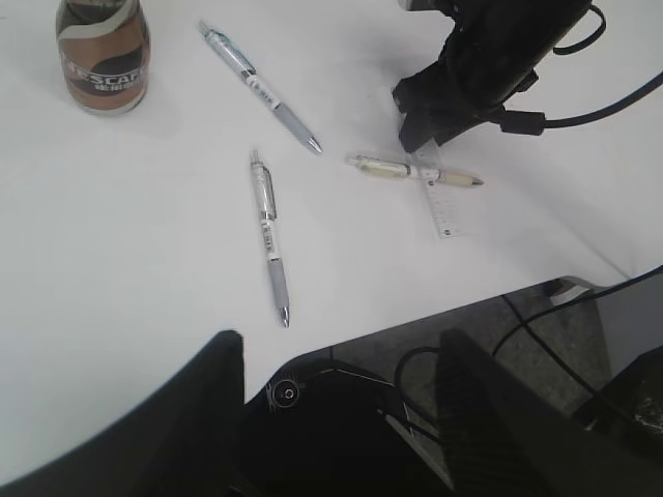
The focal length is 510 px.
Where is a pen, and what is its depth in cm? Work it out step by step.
Location: (218, 40)
Edges: (200, 21), (321, 152)
Apparent size = sqrt((321 - 200)**2 + (152 - 21)**2) = 178 px
Actual size ~ 15.2 cm
Distance from the camera = focal length * actual size / apparent size = 510 * 15.2 / 178 = 43.6 cm
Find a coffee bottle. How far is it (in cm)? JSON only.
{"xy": [102, 33], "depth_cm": 30.2}
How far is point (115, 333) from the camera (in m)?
0.36
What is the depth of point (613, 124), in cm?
61.2
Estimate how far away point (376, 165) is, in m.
0.47
